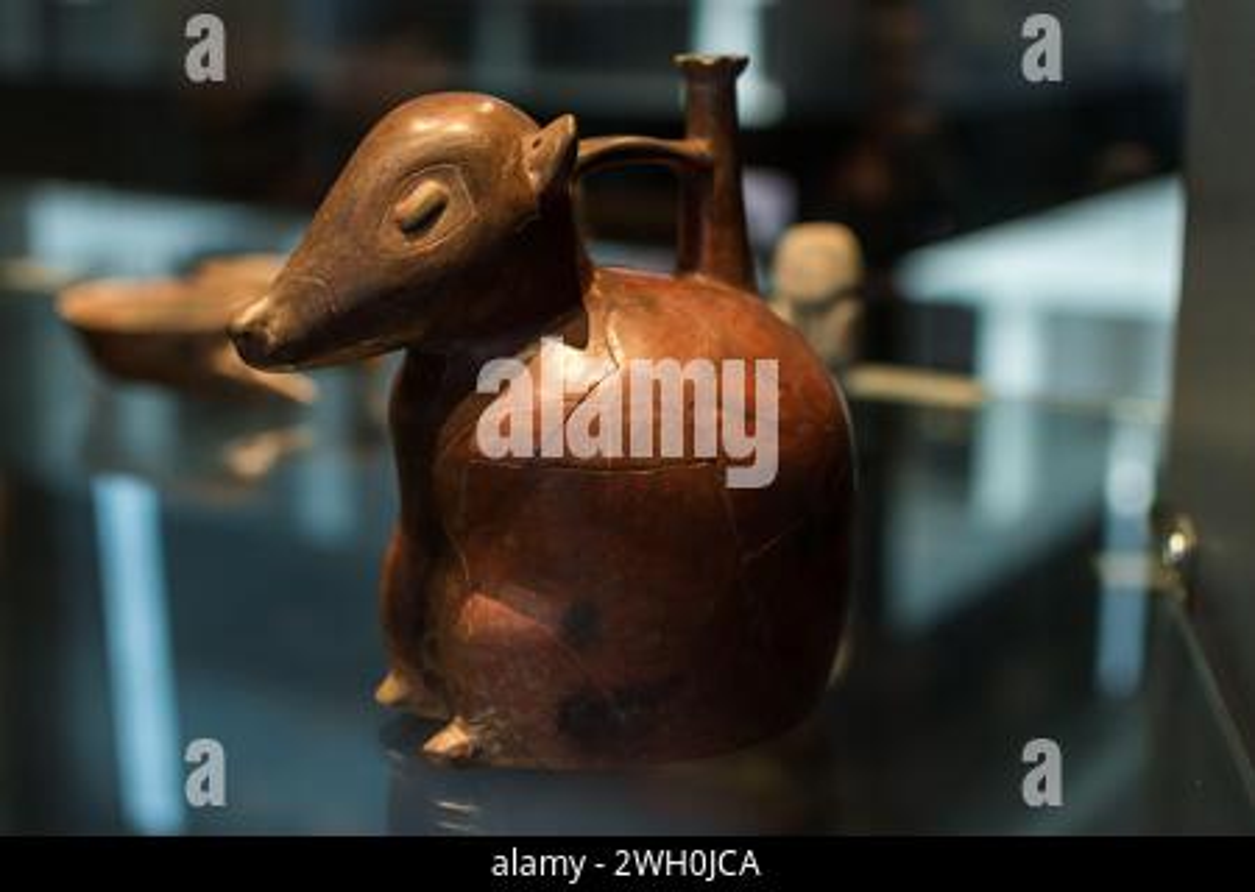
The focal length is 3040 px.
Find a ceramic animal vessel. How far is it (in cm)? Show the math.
Pixel: (550, 519)
Edge pixels: (439, 96), (701, 754)
Size in pixels = √((701 - 439)² + (754 - 96)²) = 708 px
True size ≈ 19.0 cm
Depth = focal length × true size / size in pixels = 3040 × 19.0 / 708 = 81.6 cm
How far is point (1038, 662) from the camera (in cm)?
94.6
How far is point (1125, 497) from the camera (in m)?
1.115
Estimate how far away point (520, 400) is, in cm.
81.0
